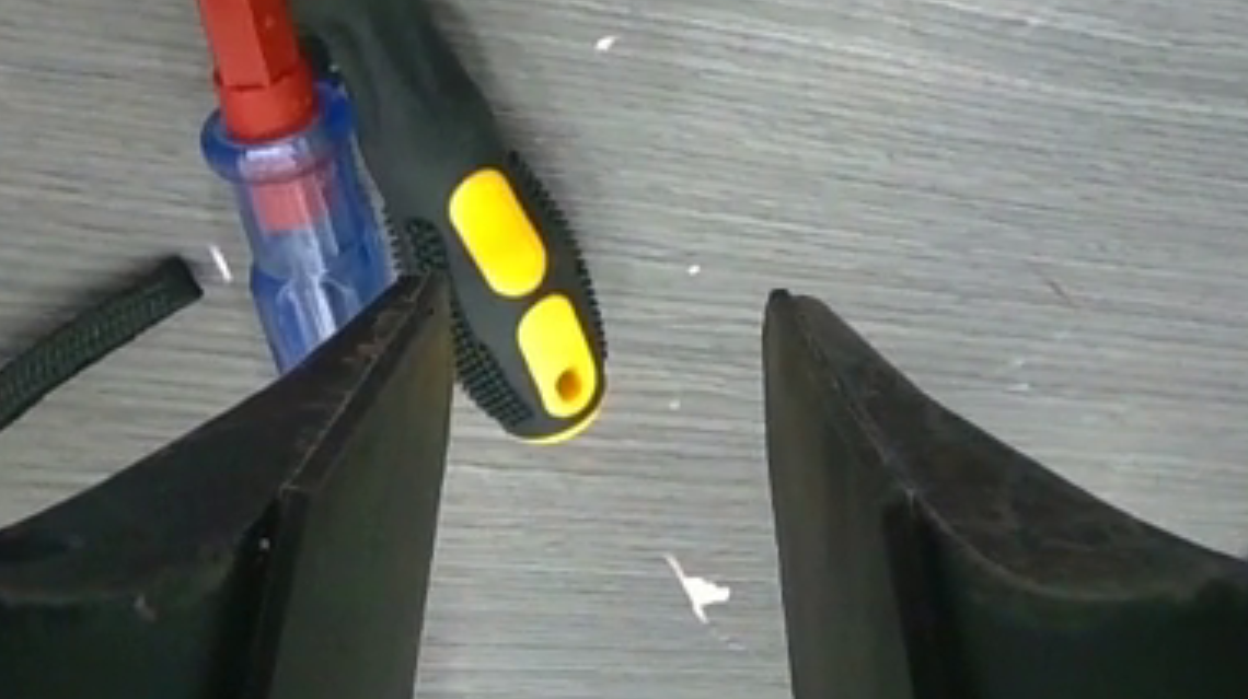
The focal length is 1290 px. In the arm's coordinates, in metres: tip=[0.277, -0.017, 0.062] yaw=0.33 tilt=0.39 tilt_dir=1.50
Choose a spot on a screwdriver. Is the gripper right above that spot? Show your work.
Screwdriver: pixel (471, 208)
Going straight down, the gripper lands at: (552, 104)
Error right in the picture ≈ -0.013 m
Error up in the picture ≈ -0.005 m
Picture right, in the arm's axes = (cos(yaw), sin(yaw)) = (cos(0.33), sin(0.33)) = (0.946, 0.324)
Picture up, in the arm's axes = (-sin(yaw), cos(yaw)) = (-0.324, 0.946)
Move = error right × picture right + error up × picture up = -0.013 × (0.946, 0.324) + (-0.005) × (-0.324, 0.946) = (-0.011, -0.009) m
Goal = tip + move = (0.277, -0.017) + (-0.011, -0.009) = (0.266, -0.026) m
Length of the move = √((-0.011)² + (-0.009)²) = 0.014 m
Lined up (within 0.02 m)? 0.014 < 0.02, so yes
